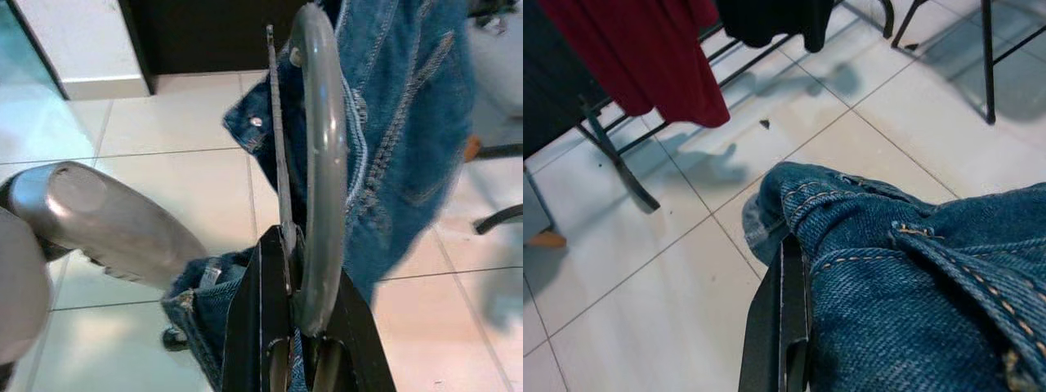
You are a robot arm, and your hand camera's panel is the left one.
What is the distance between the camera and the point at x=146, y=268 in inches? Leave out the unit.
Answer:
15.2
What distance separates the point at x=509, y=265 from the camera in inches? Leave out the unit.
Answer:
35.2
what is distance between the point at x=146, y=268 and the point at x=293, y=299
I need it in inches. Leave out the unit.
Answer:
13.8
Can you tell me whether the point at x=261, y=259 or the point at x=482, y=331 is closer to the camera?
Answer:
point at x=261, y=259
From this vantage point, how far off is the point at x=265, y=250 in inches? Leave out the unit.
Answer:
3.4
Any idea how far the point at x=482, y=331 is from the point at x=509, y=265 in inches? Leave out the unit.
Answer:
7.9
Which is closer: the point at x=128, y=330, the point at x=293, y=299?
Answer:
point at x=293, y=299
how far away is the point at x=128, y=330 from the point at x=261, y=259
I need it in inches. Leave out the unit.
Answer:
34.9
